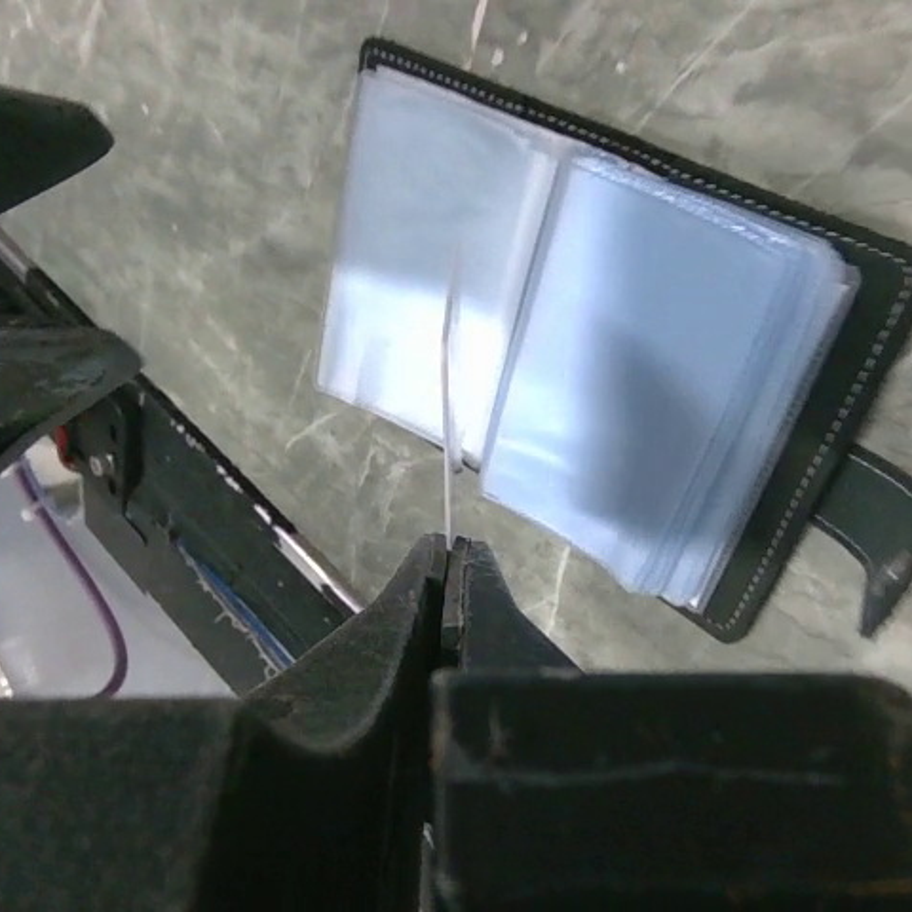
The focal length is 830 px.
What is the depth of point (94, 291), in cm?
38.6
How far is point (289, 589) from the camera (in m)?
0.35
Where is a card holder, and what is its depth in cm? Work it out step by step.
Pixel: (582, 228)
Endpoints: (556, 531), (700, 167)
Span in pixels = sqrt((700 - 556)^2 + (531 - 167)^2) = 391 px
True span ≈ 9.7 cm
Depth = focal length * true span / span in pixels = 830 * 9.7 / 391 = 20.6 cm
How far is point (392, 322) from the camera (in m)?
0.24
